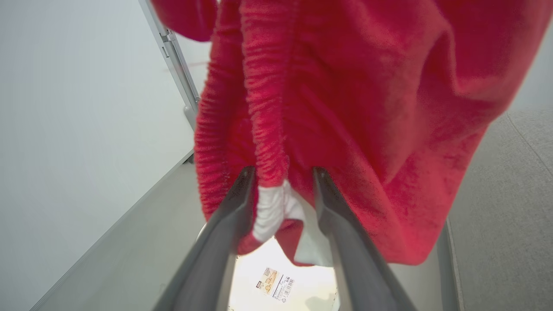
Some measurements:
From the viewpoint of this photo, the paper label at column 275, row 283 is 49.2 cm away.
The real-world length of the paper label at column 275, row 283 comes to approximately 7.6 cm.
